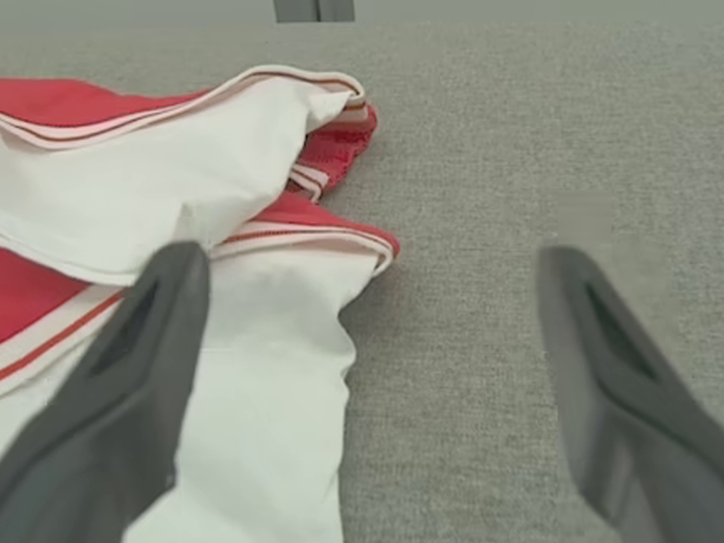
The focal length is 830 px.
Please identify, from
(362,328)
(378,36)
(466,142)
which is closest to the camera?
(362,328)

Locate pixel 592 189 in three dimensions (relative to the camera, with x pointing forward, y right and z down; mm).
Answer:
(292, 80, -29)

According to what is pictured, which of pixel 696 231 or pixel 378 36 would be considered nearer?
pixel 696 231

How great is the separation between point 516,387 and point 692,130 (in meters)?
0.152

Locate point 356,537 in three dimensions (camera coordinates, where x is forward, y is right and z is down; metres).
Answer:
(0.201, -0.001, 0.062)

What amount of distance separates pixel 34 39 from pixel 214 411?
332mm

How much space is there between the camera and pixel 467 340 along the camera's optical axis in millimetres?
241

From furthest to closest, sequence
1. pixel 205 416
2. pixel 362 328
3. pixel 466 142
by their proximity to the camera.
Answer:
pixel 466 142
pixel 362 328
pixel 205 416

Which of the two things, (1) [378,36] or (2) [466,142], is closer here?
(2) [466,142]

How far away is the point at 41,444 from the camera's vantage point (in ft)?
0.249

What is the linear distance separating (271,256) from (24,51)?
11.72 inches

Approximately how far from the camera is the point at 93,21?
0.781 metres

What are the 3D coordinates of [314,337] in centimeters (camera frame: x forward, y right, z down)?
(22.2, -1.3, 1.7)

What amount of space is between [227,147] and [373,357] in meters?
0.085

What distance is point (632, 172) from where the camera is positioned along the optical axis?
0.979ft

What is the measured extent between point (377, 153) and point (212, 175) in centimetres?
8.5

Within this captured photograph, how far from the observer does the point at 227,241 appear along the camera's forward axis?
0.735 ft

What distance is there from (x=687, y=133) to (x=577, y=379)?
0.257 metres

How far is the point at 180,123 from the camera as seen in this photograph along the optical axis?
293 millimetres

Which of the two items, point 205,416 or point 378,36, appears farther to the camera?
point 378,36

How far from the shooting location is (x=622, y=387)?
85 millimetres

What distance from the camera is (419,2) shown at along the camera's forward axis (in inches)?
28.81

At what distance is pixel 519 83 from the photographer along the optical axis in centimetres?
36.0
